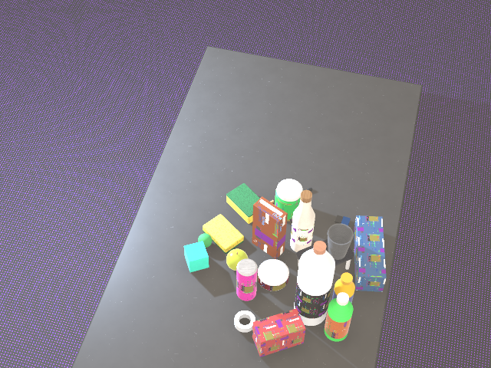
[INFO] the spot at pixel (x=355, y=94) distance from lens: 2.6 m
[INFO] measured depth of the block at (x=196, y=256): 2.1 m
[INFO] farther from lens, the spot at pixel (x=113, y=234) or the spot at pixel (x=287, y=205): the spot at pixel (x=113, y=234)
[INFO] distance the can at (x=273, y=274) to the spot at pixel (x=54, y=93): 1.7 m
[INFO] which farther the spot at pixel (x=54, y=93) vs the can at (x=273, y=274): the spot at pixel (x=54, y=93)
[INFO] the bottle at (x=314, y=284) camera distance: 1.9 m
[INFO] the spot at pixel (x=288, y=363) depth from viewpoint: 2.0 m
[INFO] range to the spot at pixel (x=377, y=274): 2.1 m
